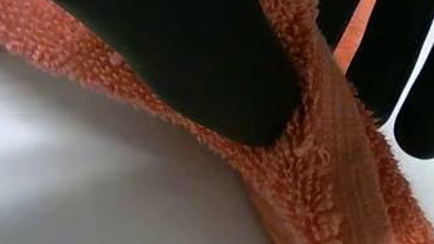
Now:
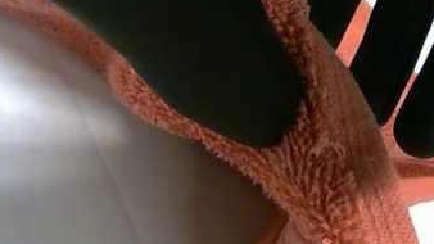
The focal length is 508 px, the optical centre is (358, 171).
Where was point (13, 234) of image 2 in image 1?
[166, 199]
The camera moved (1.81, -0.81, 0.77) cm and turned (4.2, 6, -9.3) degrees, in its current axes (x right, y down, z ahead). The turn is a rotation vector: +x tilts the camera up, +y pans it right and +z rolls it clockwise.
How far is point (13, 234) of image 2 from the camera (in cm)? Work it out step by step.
Same point in image 1: (166, 199)
Lens distortion: too large to triangulate
Estimated depth ≈ 12.8 cm
